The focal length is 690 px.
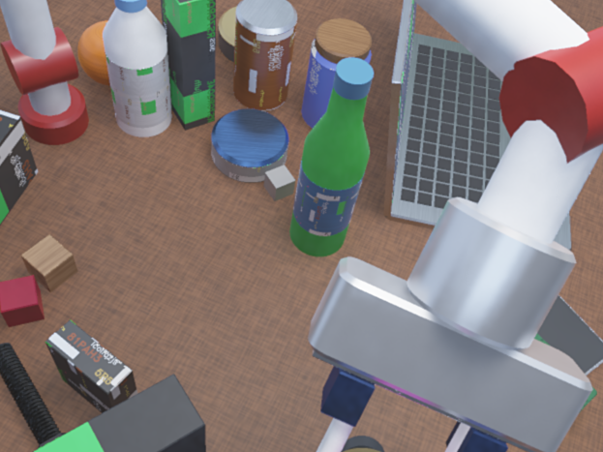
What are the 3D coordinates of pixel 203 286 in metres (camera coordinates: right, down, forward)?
(-0.097, 0.060, 0.688)

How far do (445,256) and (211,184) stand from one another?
469mm

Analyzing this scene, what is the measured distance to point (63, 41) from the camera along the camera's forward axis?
695 millimetres

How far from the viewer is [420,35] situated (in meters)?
0.925

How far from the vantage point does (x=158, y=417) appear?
41.9 centimetres

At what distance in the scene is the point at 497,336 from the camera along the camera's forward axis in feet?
1.046

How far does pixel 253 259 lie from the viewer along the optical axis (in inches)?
28.02

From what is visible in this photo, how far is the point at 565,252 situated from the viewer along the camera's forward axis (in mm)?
324

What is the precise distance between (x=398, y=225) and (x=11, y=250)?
39.9 cm

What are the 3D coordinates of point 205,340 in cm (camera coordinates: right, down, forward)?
(-9.1, 10.8, 65.5)

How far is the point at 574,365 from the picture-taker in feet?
1.167

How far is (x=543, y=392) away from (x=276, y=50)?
20.52 inches

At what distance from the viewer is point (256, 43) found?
0.743 m

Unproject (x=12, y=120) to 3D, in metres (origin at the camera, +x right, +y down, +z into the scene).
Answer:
(-0.276, -0.100, 0.671)

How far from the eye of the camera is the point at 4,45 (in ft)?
2.230
